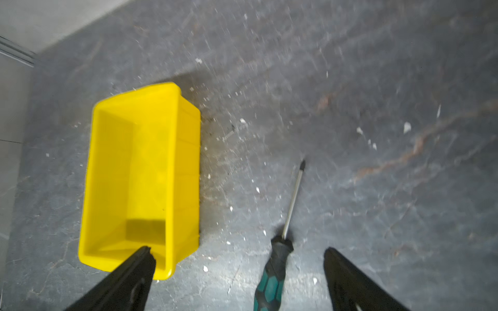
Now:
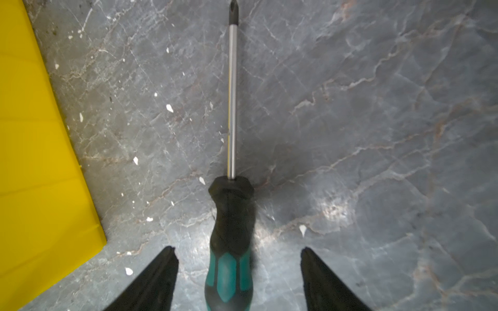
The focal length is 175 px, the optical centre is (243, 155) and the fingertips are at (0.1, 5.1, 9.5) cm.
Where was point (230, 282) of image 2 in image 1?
[272, 293]
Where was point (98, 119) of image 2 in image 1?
[218, 180]
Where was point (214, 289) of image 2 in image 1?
[262, 293]
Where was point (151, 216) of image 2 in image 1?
[229, 241]
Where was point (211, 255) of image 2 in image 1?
[264, 275]
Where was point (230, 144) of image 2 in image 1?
[288, 220]
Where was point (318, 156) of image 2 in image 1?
[331, 243]
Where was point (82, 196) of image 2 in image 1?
[197, 217]
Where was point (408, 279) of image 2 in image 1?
out of view
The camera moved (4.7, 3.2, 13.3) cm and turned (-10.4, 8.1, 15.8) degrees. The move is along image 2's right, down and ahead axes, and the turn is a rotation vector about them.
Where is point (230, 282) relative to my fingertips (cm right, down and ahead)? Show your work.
Match in image 1: (272, 293)
Lens distortion: small, but non-square pixels can throw off triangulation
Depth by eye ≈ 10.6 cm
Right of the camera ≈ -0.8 cm
Down from the camera ≈ 7.2 cm
From the fingertips = (right, down, depth) - fingertips = (-0.8, 7.2, 10.6) - (0.1, 5.1, 9.5) = (-0.9, 2.1, 1.1) cm
Between the fingers? no
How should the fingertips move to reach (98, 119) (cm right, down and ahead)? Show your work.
Match in image 1: (218, 180)
Lens distortion: small
With the camera's turn undone = (218, 180) rotated by (10.4, -8.1, -15.8) degrees = (196, 158)
Parallax in x = 196 - 98 = 98 px
Pixels from centre = 196 - 243 = -47 px
Depth = (focal length * move right - pixels from centre * move ahead) / parallax = (175 * 4.7 - (-47) * 13.3) / 98 = (822.5 - (-625.1)) / 98 = 1447.6 / 98 = 14.8 cm
Right of the camera = (x - centre x) * depth / focal length = (98 - 243) * 14.8 / 175 = -12.3 cm
Down from the camera = (y - centre y) * depth / focal length = (119 - 155) * 14.8 / 175 = -3.0 cm
From the fingertips = (right, down, depth) - fingertips = (-12.3, -3.0, 14.8) - (0.1, 5.1, 9.5) = (-12.4, -8.1, 5.3) cm
Between the fingers? no
